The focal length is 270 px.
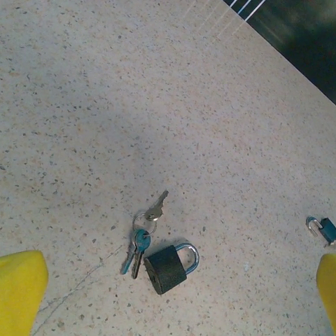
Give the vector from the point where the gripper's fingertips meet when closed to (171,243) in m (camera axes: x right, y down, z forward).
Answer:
(-0.001, 0.036, 0.159)

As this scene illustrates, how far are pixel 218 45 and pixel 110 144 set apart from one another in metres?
0.26

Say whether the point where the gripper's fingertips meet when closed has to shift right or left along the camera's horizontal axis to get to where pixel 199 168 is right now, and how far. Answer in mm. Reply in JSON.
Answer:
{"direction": "right", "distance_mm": 30}

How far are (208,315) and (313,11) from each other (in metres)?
0.49

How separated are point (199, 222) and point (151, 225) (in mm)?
55

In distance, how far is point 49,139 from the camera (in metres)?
0.23

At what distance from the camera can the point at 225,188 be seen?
0.31 m

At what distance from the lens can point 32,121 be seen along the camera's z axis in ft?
0.75

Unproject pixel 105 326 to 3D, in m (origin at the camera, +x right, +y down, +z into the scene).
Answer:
(-0.046, 0.116, 0.201)

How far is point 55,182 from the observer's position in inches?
8.68

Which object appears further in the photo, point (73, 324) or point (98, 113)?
point (98, 113)

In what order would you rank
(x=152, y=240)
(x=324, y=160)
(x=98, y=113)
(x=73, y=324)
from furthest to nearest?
(x=324, y=160)
(x=98, y=113)
(x=152, y=240)
(x=73, y=324)

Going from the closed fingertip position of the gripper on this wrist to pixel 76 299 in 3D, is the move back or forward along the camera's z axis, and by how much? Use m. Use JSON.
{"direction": "forward", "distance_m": 0.105}

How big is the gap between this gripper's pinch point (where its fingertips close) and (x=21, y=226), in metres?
0.15

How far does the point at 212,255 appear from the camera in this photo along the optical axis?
0.886ft

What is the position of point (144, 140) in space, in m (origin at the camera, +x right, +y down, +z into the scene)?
(-0.024, -0.028, 0.279)

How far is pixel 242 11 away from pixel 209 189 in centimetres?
36.5

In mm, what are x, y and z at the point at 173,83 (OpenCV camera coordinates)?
(7, -103, 332)

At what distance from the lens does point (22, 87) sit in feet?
0.77

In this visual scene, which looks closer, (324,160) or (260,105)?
(260,105)

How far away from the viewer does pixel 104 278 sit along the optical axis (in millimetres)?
212

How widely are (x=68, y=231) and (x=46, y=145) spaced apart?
0.07 m

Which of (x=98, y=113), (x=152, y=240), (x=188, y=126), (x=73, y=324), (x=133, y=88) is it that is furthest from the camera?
(x=188, y=126)

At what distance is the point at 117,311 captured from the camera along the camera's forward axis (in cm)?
20.8

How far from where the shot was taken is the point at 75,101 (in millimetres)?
256

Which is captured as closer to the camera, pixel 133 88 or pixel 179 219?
pixel 179 219

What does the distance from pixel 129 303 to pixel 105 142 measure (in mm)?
139
